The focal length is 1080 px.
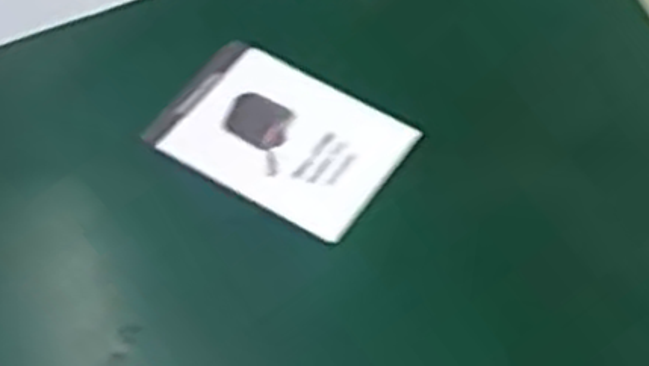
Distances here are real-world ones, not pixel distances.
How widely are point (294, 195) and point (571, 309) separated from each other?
12.4 centimetres

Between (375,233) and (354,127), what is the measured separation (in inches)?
2.22

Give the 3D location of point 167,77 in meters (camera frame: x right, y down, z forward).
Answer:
(-0.072, -0.048, 0.492)

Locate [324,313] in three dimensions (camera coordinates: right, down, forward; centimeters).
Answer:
(0.0, 5.2, 43.0)

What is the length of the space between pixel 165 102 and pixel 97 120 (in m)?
0.032

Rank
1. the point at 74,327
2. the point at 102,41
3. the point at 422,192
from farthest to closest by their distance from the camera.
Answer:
the point at 102,41 > the point at 422,192 > the point at 74,327

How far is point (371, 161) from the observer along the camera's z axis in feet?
1.539

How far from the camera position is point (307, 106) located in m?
0.486

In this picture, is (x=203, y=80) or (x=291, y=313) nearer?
(x=291, y=313)

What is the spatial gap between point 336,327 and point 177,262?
6.9 cm

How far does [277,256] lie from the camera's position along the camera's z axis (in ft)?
1.443

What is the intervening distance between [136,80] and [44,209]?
7.9 centimetres

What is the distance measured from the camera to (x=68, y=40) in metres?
0.504

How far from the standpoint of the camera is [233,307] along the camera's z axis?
0.427 m

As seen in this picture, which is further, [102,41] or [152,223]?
[102,41]

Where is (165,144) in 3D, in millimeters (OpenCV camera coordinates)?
(-69, -17, 468)

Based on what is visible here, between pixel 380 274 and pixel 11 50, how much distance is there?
202 mm

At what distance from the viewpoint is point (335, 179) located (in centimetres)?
46.4

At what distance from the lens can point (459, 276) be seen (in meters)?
0.439

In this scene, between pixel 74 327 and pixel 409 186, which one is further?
pixel 409 186

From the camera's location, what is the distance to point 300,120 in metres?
0.481

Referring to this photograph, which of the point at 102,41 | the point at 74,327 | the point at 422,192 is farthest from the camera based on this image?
the point at 102,41

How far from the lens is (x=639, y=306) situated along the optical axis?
0.432m
